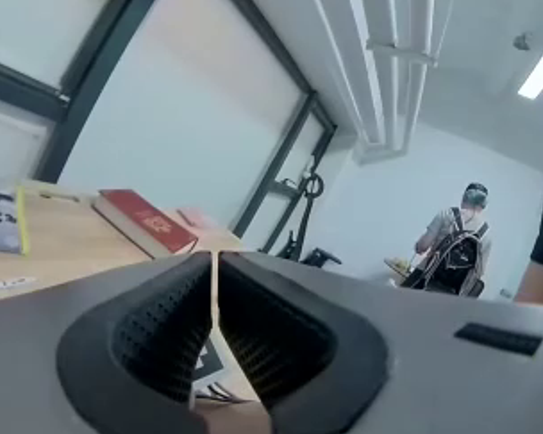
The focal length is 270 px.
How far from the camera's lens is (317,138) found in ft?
9.669

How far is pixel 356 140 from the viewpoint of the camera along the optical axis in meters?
3.080

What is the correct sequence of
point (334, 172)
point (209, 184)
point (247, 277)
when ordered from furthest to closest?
1. point (334, 172)
2. point (209, 184)
3. point (247, 277)

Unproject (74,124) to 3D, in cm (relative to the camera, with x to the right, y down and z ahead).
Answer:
(-69.6, -28.8, 75.2)

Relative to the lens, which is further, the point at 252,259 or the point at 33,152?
the point at 33,152

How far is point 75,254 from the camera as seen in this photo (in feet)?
1.554

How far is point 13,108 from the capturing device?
0.597 m

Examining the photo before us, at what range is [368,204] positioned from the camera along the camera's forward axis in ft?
12.288

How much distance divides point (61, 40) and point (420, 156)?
13.251 feet

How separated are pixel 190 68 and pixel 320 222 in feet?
10.066

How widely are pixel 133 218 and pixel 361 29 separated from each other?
5.236 feet

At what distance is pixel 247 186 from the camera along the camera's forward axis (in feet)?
7.343

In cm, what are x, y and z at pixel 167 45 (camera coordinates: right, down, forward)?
(-44.2, -72.8, 93.6)

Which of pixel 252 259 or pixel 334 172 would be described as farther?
pixel 334 172

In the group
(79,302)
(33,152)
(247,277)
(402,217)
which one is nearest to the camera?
(79,302)

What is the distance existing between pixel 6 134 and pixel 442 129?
4.410 meters

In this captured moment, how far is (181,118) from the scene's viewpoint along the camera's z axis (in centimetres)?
125.9

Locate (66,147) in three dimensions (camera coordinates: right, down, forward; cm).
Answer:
(-73.7, -20.7, 78.2)

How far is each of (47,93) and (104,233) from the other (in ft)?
1.816

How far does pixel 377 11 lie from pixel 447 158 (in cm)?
296.6

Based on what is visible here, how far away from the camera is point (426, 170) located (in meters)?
3.540

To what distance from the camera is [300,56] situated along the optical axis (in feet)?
5.298

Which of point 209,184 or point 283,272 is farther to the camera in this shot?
point 209,184
